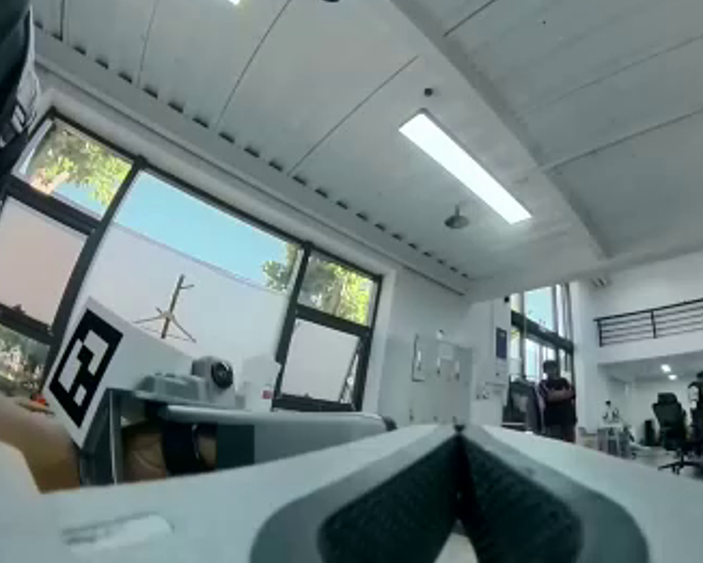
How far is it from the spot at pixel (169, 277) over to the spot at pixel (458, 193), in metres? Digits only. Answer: 2.573
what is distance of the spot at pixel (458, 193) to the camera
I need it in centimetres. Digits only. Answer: 264.8
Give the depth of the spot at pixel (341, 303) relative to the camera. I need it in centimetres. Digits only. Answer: 358.9
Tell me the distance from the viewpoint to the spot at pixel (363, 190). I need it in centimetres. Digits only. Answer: 296.1
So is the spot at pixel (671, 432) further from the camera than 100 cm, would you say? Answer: Yes.
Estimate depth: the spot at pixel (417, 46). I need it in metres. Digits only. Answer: 1.407
